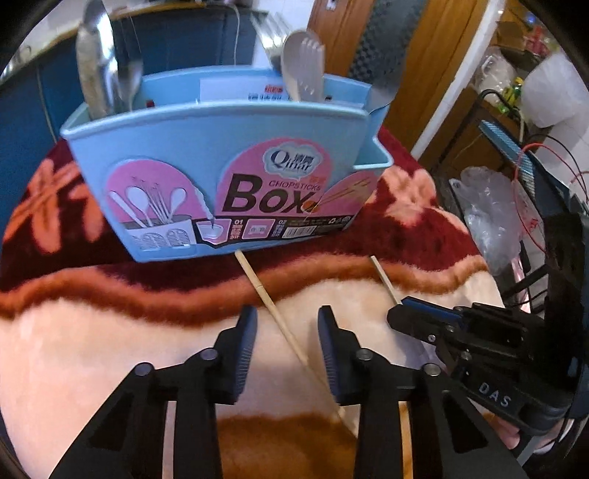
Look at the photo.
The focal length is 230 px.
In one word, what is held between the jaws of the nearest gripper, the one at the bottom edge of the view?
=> Nothing
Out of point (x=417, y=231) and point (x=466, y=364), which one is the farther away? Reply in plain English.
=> That's point (x=417, y=231).
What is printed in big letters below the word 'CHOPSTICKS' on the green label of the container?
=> The label is pink; it says 'BOX'.
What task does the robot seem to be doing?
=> It seems to be picking up chopsticks, perhaps to put them away with the other utensils.
